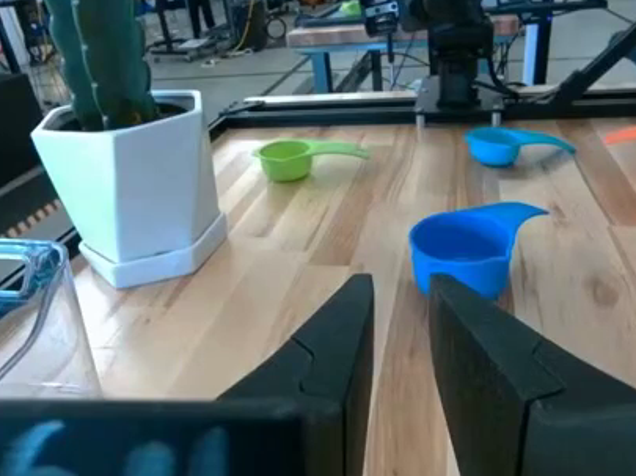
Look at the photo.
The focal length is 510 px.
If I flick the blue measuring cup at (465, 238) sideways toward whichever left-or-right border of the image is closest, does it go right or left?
right
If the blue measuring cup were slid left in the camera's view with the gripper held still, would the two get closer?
yes
